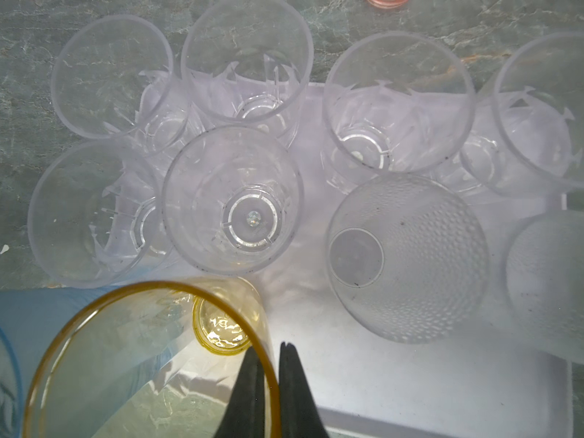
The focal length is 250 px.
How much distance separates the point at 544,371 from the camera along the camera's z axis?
0.684 feet

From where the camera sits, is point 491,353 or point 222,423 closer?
point 222,423

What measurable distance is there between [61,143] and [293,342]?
0.305 metres

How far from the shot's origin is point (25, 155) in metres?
0.239

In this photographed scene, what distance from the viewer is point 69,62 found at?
0.153 m

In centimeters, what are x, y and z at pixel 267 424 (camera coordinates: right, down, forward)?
(-0.8, 5.8, 7.4)

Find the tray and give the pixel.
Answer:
(401,387)

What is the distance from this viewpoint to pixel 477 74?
251mm

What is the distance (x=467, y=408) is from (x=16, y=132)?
496 mm

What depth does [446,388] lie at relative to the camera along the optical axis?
0.681ft

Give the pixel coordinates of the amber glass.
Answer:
[154,360]

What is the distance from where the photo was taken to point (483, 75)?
251 millimetres

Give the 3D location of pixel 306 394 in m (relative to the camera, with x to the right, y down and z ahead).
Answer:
(0.004, 0.045, 0.068)

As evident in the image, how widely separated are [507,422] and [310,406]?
23.4cm

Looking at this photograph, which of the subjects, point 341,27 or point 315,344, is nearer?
point 315,344

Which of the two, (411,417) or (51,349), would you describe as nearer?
(51,349)

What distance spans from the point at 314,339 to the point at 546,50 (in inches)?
9.12

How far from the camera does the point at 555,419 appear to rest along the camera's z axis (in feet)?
0.661

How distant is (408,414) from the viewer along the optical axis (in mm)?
205
